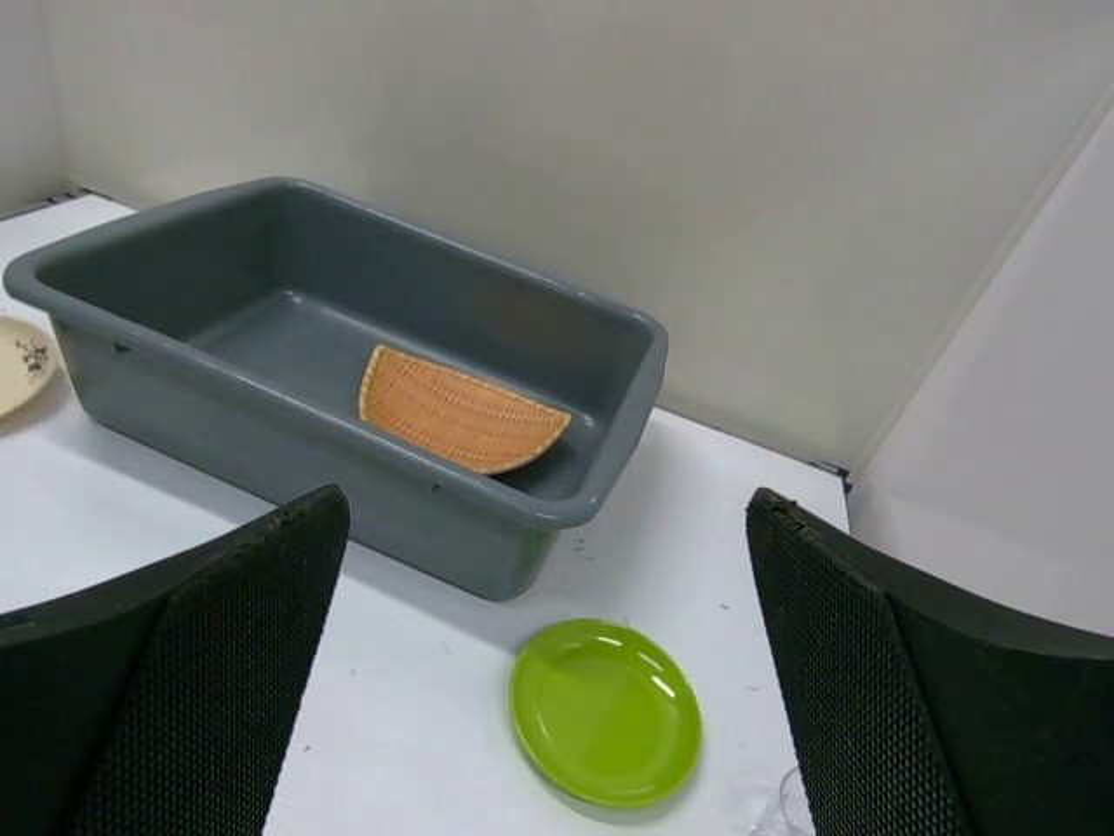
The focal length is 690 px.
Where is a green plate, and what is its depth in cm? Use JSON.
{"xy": [604, 709], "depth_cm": 51.3}
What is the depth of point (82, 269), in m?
0.571
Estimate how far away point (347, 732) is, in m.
0.457
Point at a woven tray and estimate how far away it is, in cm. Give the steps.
Pixel: (465, 418)
Edge pixels: (364, 379), (543, 451)
Span in the image = √((543 − 364)² + (451 − 379)²) = 193 px
Physical span ≈ 19.7 cm
Depth = focal length × physical span / span in the image = 690 × 19.7 / 193 = 70.4 cm
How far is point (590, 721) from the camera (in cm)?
50.2
